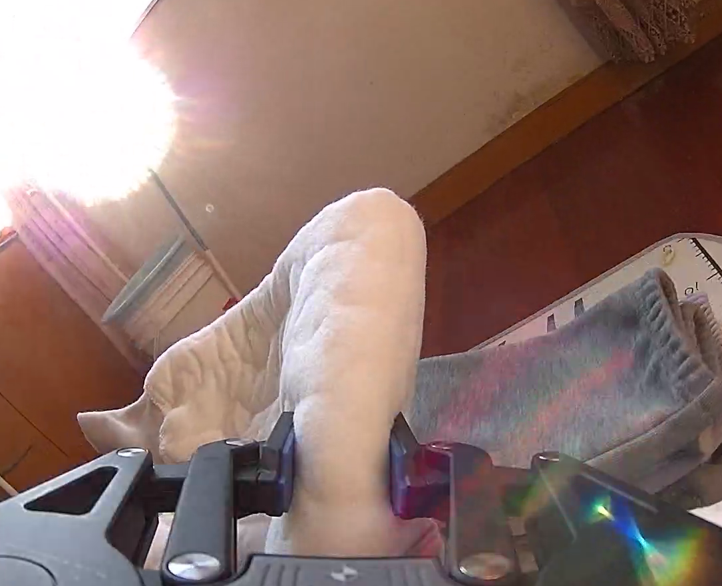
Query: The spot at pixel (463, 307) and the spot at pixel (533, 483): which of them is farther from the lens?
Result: The spot at pixel (463, 307) is further away.
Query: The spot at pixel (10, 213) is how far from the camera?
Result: Close to 1434 millimetres.
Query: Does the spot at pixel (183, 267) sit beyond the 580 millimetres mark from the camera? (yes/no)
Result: Yes
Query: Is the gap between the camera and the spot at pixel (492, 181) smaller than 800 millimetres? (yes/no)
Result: No
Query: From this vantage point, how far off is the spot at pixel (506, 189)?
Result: 1152 millimetres from the camera.
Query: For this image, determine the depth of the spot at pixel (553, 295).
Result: The camera is 702 millimetres from the spot at pixel (553, 295).
